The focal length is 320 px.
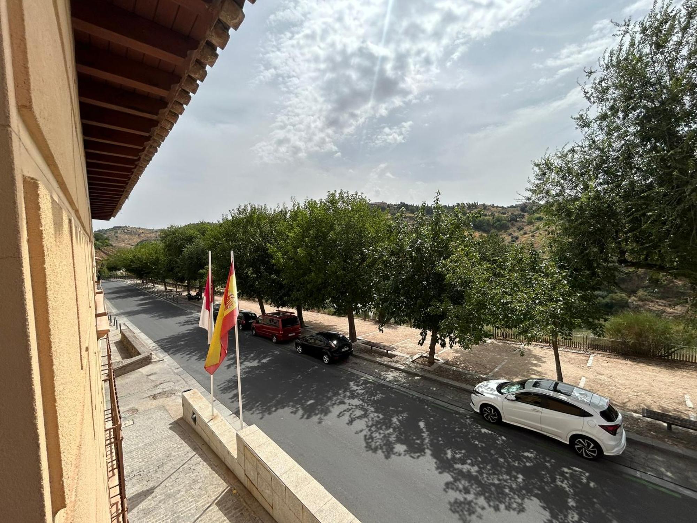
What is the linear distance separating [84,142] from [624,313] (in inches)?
882

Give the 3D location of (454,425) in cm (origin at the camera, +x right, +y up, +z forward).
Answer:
(312, -481, 933)

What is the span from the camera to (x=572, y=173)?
10.7m

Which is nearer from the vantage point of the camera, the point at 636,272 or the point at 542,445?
the point at 542,445

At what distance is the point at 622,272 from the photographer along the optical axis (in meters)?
10.1

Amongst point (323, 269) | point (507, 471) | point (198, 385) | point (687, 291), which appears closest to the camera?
point (507, 471)

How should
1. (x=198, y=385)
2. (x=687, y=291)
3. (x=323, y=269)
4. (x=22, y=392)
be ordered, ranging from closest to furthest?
(x=22, y=392) < (x=687, y=291) < (x=198, y=385) < (x=323, y=269)

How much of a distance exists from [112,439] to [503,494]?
28.3ft

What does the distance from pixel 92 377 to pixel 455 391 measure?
1101 centimetres

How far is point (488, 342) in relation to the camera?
55.9 feet

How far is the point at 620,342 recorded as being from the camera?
14852 mm

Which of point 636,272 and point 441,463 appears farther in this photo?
point 636,272

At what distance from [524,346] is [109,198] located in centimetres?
1686

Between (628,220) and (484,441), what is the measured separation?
7460mm

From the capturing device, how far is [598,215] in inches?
375

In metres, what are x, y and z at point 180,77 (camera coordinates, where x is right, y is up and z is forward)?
(-1.82, 1.99, 3.45)

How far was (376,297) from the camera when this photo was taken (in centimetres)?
1355

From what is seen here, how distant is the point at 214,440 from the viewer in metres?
7.77

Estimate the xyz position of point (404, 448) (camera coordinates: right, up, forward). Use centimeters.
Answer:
(145, -485, 826)

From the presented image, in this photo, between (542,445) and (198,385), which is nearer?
(542,445)

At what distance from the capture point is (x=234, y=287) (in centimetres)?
761

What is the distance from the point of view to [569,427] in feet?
25.9

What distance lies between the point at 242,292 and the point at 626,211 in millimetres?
19781
